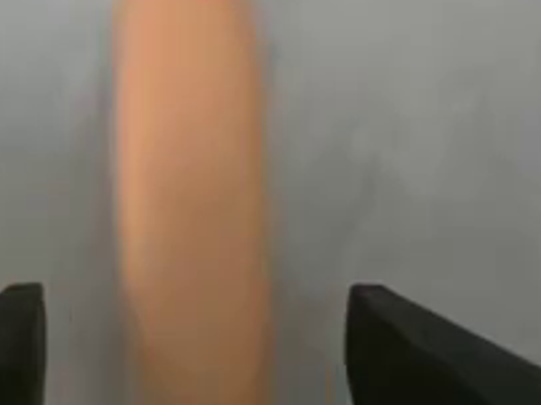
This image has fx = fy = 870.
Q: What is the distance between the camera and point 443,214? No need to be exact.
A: 12 centimeters
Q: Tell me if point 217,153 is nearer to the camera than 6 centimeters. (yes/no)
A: No
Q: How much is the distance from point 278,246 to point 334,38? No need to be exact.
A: 3 centimeters
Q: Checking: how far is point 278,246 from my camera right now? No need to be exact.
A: 11 centimeters
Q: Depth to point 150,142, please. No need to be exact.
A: 10 centimeters
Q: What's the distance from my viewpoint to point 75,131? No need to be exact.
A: 10 centimeters
